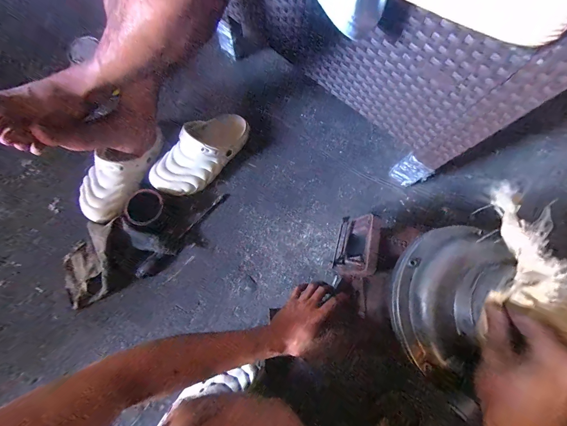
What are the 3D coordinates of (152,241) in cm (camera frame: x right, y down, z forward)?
(-28.9, 6.3, 58.4)

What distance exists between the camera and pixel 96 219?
0.573 meters

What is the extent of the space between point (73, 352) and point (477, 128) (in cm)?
85.5

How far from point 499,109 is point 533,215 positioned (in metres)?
0.466

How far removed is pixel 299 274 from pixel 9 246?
2.384ft

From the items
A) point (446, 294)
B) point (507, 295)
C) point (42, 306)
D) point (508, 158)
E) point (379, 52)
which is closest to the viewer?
point (507, 295)

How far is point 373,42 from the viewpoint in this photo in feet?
1.318

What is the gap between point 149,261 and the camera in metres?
0.586

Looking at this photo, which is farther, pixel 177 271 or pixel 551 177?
pixel 551 177

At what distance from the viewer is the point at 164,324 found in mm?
575

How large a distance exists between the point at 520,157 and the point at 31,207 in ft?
3.938

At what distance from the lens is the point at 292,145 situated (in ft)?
2.184

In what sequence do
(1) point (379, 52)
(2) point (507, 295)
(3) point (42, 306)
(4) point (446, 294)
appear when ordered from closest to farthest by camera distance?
(2) point (507, 295), (4) point (446, 294), (1) point (379, 52), (3) point (42, 306)

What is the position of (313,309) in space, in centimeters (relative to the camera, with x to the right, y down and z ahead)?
(5.5, 17.6, 47.9)

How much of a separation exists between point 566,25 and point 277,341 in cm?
52.0

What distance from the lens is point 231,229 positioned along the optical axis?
63.0 centimetres

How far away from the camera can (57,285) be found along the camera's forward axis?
0.583 m

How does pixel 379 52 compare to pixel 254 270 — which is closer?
pixel 379 52

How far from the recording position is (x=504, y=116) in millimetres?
361

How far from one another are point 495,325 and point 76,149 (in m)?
0.714

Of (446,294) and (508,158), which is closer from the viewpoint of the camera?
(446,294)

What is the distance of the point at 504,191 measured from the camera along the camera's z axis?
0.655 metres

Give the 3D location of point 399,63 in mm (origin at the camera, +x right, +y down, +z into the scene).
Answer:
(178, -229, 402)
